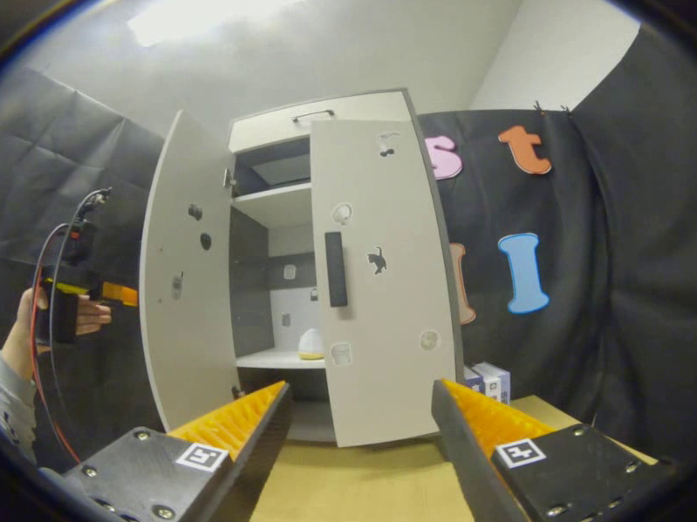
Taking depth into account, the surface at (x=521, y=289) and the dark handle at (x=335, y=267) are 73 centimeters apart.
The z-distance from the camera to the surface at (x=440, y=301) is 51 centimeters.
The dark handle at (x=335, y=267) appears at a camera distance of 50 centimeters.
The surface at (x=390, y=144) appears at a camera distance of 59 centimeters.
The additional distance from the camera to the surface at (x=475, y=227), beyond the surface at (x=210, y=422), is 85 centimeters.
